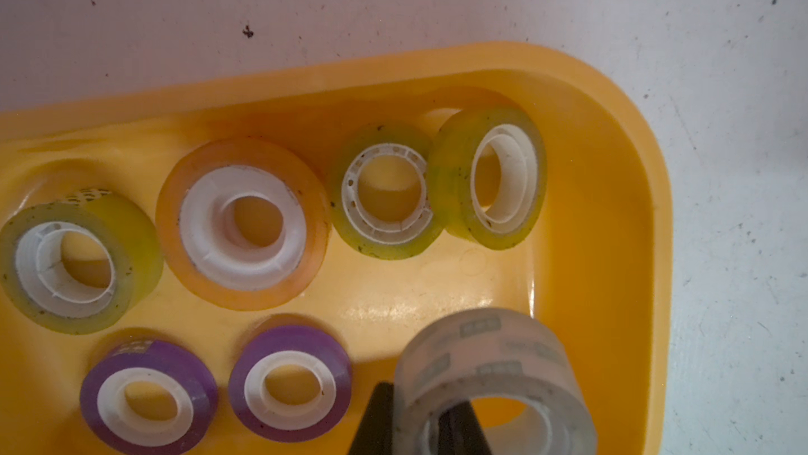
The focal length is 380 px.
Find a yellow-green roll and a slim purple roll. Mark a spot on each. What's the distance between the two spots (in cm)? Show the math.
Yellow-green roll: at (70, 306), depth ≈ 14.5 cm
Slim purple roll: at (156, 360), depth ≈ 15.9 cm
Gap in the image plane ≈ 3.4 cm
Depth gap = 15.9 − 14.5 = 1.4 cm
Straight-line distance = √(gap in the image plane² + depth gap²) = √(3.4² + 1.4²) = 3.7 cm
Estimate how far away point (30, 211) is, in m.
0.132
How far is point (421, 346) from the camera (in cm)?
9.1
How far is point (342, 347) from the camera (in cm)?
17.5
